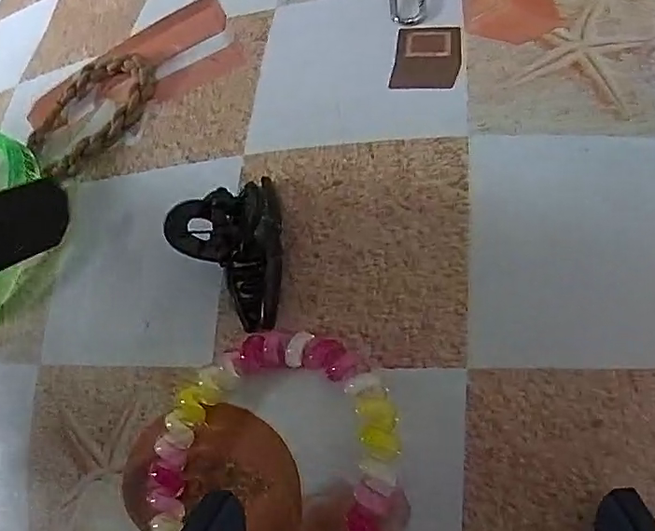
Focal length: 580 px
* **viewer distance to point [110, 380] (cm):** 15.7
* **viewer distance to point [620, 352] (cm):** 11.8
* **viewer distance to point [562, 368] (cm):** 12.1
* **viewer distance to point [284, 339] (cm):** 14.0
* **viewer distance to point [240, 420] (cm):** 14.0
